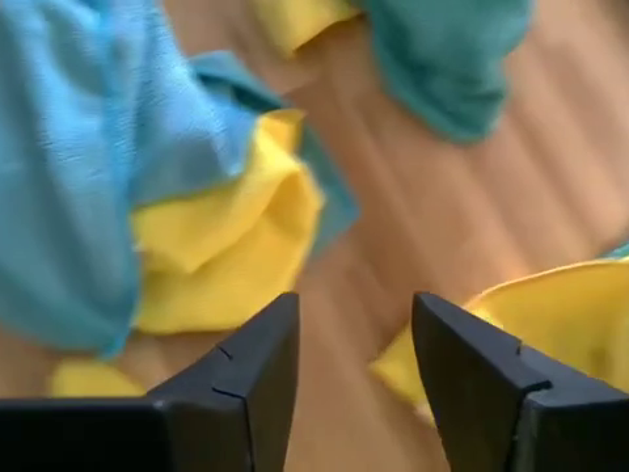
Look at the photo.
Prompt: The teal towel located at (443, 39) left of the gripper?
a. No
b. Yes
Response: a

Prompt: The bright yellow microfiber towel located at (627, 316) left of the gripper?
a. No
b. Yes
Response: a

Prompt: The blue towel located at (74, 126) left of the gripper?
a. No
b. Yes
Response: b

